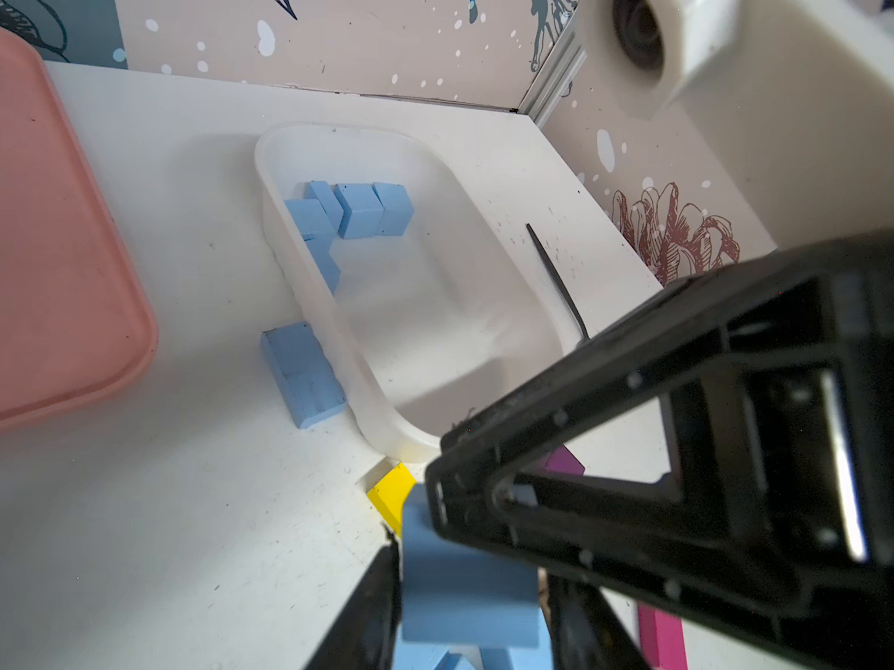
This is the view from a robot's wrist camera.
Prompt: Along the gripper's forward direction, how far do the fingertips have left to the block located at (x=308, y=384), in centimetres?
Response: 14.0

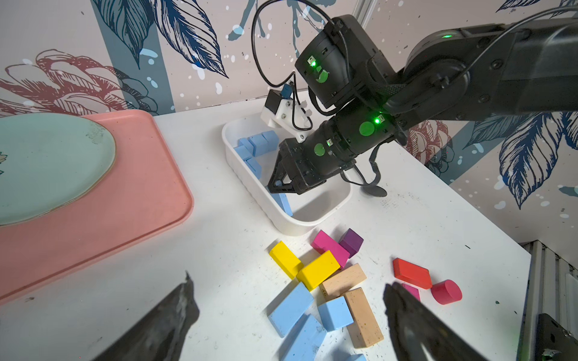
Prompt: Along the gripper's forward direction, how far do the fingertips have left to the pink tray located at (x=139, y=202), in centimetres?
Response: 19.8

